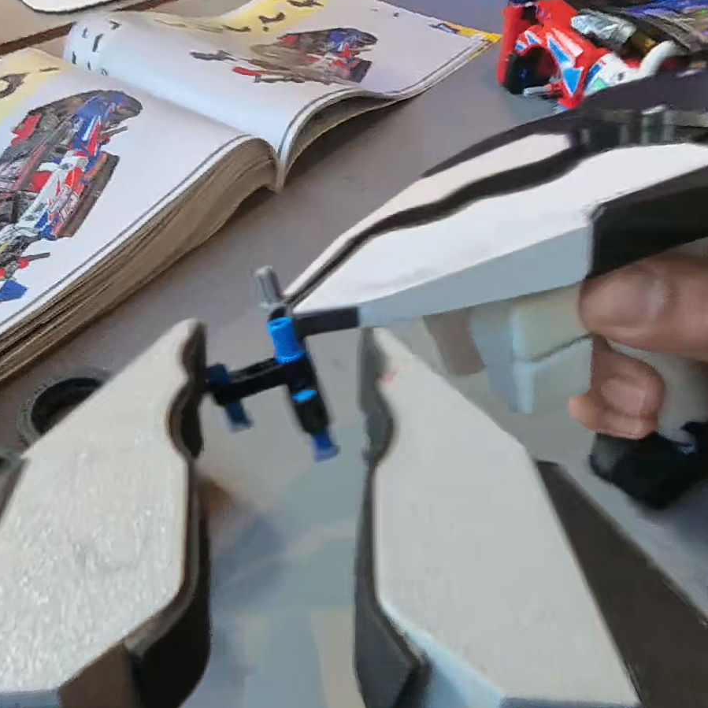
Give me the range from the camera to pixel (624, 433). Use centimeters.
Maybe 20.5 centimeters.
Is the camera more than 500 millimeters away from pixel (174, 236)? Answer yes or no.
No
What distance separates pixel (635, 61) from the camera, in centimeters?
Estimated at 37.1 centimeters.
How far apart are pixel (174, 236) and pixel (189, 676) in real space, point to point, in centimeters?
Roughly 25.6 centimeters.
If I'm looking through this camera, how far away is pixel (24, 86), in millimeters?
358 millimeters, roughly.
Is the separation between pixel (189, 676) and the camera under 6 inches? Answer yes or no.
Yes
